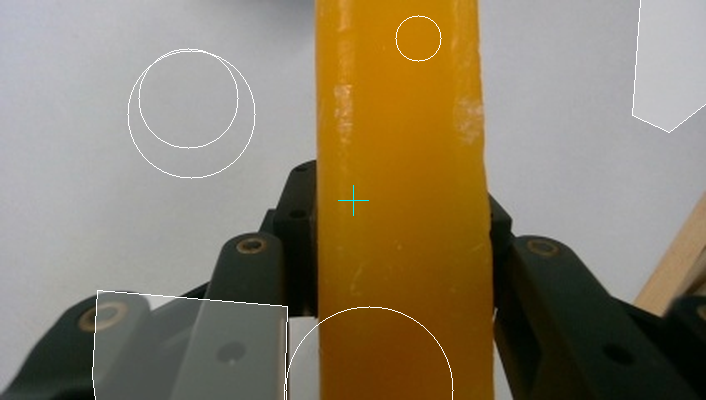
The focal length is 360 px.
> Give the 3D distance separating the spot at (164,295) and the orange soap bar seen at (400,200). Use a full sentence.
Measured in 3D, the distance from the spot at (164,295) to the orange soap bar seen at (400,200) is 6.7 inches.
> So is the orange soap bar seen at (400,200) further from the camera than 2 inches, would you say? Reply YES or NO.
YES
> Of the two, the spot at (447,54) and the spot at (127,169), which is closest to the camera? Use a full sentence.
For the spot at (447,54) versus the spot at (127,169), closer to the camera is the spot at (447,54).
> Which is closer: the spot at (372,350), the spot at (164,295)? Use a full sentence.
Looking at the spot at (372,350) and the spot at (164,295), the camera sits closer to the spot at (372,350).
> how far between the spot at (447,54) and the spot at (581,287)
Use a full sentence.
The distance of the spot at (447,54) from the spot at (581,287) is about 2.0 inches.
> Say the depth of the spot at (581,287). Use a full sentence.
In this image, the depth of the spot at (581,287) is roughly 2.5 inches.
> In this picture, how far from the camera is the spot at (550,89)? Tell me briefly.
The spot at (550,89) is at a depth of 8.6 inches.
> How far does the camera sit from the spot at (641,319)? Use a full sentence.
The picture puts the spot at (641,319) at a depth of 2.6 inches.
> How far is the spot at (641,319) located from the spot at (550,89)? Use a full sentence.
The spot at (550,89) lies at a distance from the spot at (641,319) of about 7.4 inches.
